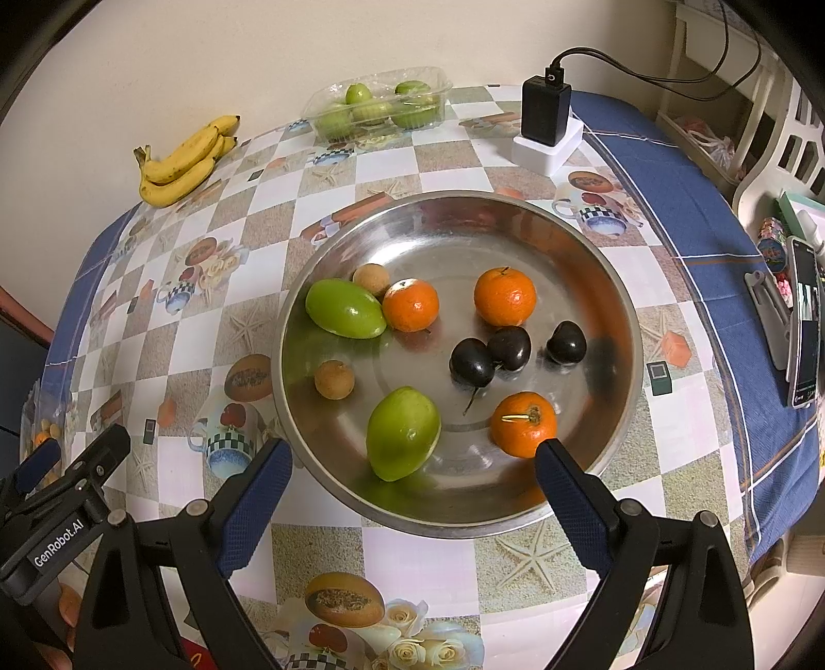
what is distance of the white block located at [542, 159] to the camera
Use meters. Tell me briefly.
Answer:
The distance between the lens and the white block located at [542, 159] is 0.251m.
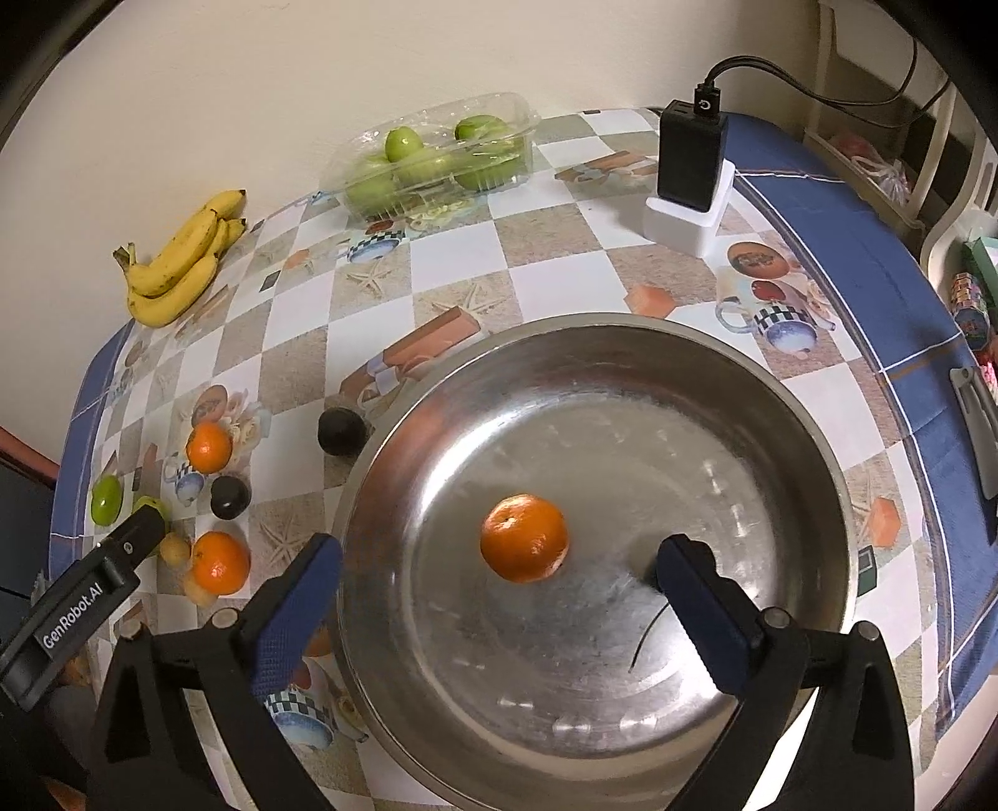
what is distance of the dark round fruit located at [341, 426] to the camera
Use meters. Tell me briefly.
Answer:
The distance between the lens and the dark round fruit located at [341, 426] is 0.195m.
